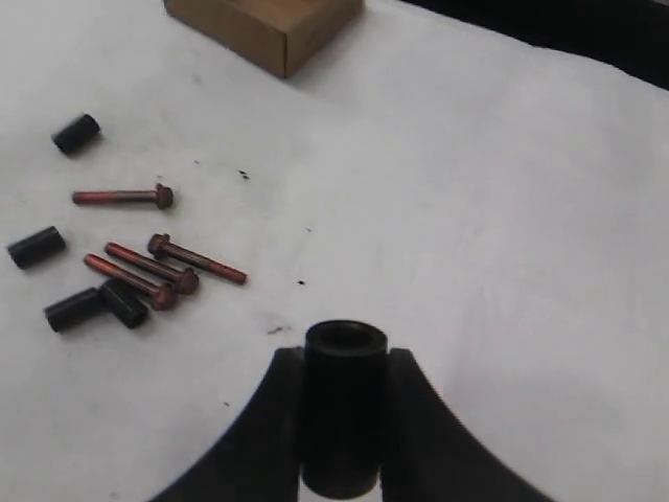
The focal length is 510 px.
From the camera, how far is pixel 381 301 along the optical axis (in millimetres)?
387

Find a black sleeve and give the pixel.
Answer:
(343, 418)

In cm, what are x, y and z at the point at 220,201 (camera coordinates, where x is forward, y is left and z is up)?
(41.1, 9.9, 2.3)

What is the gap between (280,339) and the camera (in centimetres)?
36.2

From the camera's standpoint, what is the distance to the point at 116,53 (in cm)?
46.7

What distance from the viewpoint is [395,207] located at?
43.2cm

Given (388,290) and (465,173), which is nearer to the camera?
(388,290)

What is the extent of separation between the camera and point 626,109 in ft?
1.749

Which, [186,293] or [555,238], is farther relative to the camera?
[555,238]

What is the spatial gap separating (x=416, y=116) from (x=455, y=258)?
15.1cm

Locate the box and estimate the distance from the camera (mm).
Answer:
(267, 22), 452 mm

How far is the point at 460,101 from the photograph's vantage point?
50.4cm

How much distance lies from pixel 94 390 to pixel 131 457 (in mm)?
50

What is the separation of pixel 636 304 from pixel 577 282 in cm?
4.9

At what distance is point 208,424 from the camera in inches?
12.91

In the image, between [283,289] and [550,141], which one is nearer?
[283,289]

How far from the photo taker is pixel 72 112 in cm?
43.1

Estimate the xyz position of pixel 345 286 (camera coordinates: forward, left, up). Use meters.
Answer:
(0.390, -0.002, -0.043)

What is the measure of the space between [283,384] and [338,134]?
38.2 centimetres
